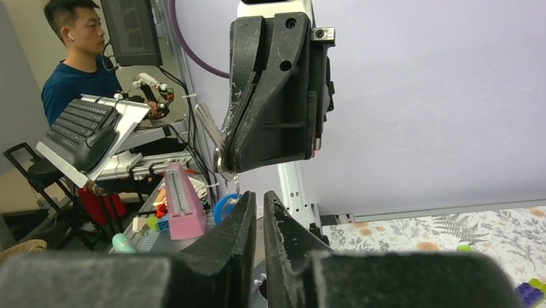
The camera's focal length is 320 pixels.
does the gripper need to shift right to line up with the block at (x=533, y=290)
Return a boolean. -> true
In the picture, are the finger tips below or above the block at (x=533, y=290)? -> above
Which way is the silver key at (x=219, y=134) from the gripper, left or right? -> left
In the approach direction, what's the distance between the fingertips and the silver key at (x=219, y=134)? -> 4.1 centimetres
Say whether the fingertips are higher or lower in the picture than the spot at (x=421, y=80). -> lower
